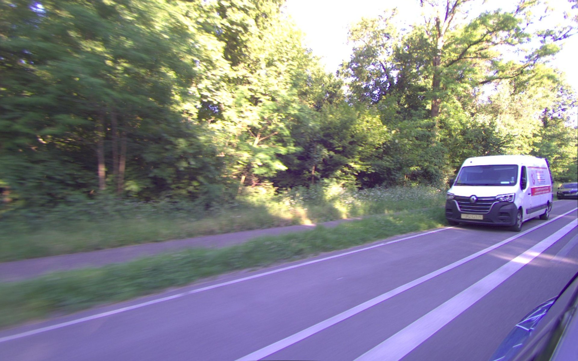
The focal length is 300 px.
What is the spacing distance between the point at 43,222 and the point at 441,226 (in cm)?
1137

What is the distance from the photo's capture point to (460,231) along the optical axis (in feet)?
28.5

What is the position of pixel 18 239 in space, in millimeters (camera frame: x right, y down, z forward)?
(-5913, 1327, 6616)

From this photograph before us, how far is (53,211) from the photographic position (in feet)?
24.8

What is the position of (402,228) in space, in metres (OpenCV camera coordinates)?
(3.45, 1.46, 8.79)

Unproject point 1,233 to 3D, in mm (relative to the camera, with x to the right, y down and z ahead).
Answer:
(-6587, 1265, 6947)

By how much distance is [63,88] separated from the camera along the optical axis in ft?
23.1

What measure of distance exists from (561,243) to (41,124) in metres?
13.7

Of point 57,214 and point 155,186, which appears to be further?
point 155,186

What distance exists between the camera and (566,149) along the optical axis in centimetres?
4926

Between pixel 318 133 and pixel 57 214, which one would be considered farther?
pixel 318 133

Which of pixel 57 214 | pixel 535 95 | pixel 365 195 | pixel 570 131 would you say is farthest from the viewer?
pixel 570 131

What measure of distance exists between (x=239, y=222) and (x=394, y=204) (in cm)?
915

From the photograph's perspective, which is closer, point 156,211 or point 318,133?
point 156,211

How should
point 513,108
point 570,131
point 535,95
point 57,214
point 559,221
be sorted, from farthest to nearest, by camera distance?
point 570,131, point 535,95, point 513,108, point 559,221, point 57,214

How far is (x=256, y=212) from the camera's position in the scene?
994 centimetres

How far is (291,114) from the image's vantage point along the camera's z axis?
12.6 m

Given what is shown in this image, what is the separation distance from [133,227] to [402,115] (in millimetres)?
20197

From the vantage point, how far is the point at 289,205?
1231 cm

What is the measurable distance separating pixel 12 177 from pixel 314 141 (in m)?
11.8

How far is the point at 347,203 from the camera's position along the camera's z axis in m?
13.8

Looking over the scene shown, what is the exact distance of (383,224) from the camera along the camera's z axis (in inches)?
356

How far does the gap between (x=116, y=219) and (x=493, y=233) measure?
1064 centimetres
